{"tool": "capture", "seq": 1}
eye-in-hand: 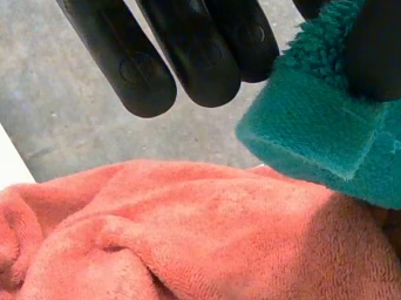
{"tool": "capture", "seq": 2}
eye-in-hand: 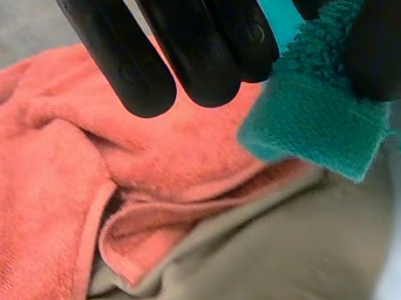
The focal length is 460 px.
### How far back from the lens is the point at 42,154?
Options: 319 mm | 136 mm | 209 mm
319 mm

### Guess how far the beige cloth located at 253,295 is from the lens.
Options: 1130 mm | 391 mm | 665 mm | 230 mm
230 mm

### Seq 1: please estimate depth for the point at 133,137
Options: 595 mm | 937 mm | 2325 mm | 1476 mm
595 mm

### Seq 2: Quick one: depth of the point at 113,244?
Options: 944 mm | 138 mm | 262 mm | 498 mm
262 mm

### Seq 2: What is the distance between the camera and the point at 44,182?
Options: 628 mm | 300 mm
300 mm

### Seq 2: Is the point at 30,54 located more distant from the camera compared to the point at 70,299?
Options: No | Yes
Yes

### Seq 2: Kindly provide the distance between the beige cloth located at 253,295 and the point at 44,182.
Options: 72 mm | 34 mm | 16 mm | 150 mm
150 mm

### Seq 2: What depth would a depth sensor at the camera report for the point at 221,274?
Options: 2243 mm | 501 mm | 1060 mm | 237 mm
237 mm

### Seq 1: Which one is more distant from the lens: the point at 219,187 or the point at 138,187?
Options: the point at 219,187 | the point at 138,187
the point at 138,187

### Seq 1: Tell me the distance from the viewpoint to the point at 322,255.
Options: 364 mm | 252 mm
252 mm

